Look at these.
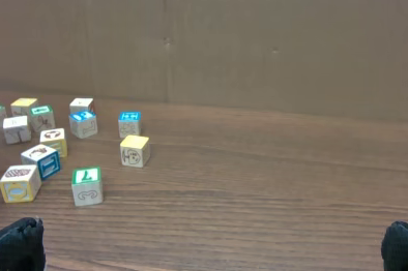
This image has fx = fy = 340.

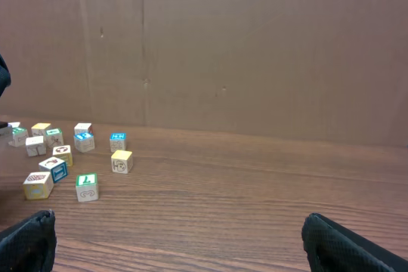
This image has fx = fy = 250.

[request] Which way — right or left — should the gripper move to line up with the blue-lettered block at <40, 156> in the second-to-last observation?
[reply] left
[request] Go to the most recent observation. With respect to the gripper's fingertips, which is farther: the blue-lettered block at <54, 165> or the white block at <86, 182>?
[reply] the blue-lettered block
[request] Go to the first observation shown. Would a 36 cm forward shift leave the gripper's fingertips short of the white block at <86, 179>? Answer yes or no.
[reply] no
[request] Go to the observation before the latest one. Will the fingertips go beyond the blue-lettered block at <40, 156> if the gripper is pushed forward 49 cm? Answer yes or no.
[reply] yes
